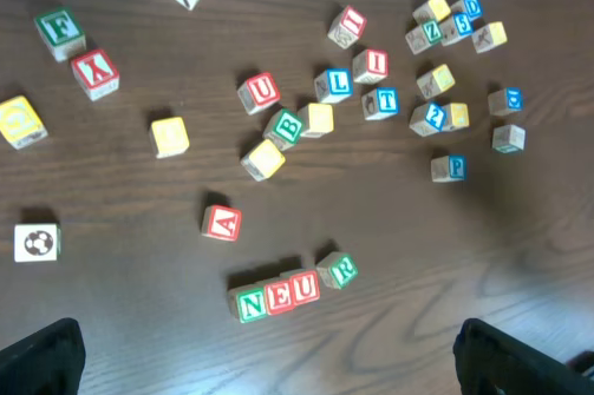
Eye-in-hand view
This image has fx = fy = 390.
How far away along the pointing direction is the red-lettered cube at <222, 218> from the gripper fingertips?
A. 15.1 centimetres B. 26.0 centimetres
B
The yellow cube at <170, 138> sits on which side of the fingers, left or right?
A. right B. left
B
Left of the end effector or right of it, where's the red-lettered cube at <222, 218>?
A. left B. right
A
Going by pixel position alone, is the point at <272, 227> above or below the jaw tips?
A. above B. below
A
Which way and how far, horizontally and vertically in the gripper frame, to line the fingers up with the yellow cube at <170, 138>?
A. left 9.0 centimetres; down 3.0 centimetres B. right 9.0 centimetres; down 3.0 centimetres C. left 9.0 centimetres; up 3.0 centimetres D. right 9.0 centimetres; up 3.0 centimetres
A
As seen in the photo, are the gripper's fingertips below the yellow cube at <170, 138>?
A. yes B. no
A
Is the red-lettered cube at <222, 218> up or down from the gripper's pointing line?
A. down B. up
A
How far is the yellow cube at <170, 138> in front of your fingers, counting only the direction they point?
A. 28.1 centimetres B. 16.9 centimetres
A
